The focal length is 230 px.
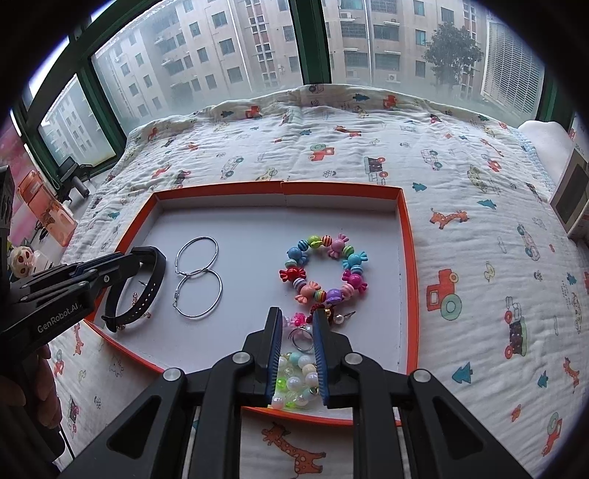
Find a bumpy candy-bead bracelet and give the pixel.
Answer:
(324,271)

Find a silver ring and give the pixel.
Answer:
(300, 337)

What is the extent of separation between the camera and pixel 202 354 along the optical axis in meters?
0.158

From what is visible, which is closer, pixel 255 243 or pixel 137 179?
pixel 255 243

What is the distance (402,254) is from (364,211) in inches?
2.55

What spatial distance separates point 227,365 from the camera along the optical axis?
0.075m

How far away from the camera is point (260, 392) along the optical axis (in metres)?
0.069

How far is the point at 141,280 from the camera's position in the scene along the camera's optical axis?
0.696 ft

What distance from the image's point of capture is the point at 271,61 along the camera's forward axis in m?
0.343

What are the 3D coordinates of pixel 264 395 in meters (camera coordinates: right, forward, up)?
(-0.011, 0.068, -0.049)

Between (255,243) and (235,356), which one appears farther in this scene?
(255,243)

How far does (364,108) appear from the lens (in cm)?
35.3

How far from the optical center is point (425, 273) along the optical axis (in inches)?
6.75

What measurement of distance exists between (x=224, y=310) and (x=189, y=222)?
0.130 metres

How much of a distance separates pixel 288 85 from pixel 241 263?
41.7 centimetres

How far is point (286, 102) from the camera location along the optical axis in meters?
0.376

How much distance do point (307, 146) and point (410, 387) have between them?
0.318 m

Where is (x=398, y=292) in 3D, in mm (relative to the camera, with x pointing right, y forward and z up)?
(81, 164, -29)

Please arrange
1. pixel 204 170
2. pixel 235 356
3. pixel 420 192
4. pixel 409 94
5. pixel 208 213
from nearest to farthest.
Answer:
pixel 235 356 < pixel 420 192 < pixel 208 213 < pixel 204 170 < pixel 409 94
